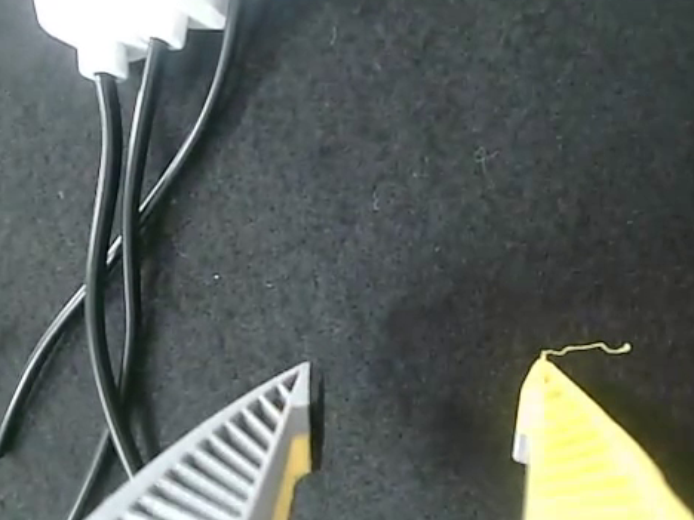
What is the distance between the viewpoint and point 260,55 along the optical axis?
0.547ft

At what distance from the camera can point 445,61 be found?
0.494ft

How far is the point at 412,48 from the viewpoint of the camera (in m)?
0.154

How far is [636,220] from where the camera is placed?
0.438 ft

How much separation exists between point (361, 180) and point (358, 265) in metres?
0.020

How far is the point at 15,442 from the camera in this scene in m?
0.178

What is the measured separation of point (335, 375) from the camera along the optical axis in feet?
0.493

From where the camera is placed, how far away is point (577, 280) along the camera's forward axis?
0.136m

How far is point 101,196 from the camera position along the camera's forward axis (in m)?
0.165

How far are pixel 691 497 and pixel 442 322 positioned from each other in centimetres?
5.7

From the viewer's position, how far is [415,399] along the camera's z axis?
0.472 feet

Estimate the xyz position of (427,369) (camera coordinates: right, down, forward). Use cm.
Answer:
(1.7, 2.4, 14.4)

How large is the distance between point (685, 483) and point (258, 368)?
0.299 ft

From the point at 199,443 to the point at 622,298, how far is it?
0.279 ft

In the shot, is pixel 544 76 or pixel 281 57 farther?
pixel 281 57

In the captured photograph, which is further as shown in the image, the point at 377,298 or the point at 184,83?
the point at 184,83

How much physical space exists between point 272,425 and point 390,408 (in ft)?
0.143

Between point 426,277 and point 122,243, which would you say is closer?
point 426,277

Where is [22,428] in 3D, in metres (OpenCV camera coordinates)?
(-0.085, 0.045, 0.178)

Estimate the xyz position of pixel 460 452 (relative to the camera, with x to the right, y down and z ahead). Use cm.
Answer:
(2.4, 4.0, 13.9)

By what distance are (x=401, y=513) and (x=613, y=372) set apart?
0.053 meters
